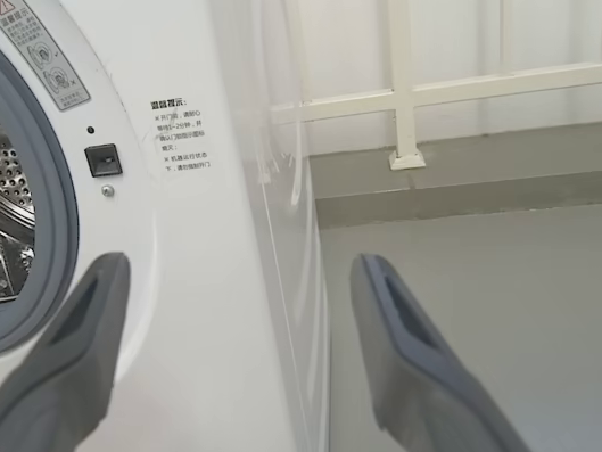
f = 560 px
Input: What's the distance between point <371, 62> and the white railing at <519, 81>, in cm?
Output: 25.8
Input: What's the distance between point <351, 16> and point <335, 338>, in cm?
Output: 59.0
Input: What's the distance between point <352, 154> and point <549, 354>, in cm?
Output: 54.0
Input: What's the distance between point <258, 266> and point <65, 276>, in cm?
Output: 14.5
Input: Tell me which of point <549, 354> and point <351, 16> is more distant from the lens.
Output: point <351, 16>
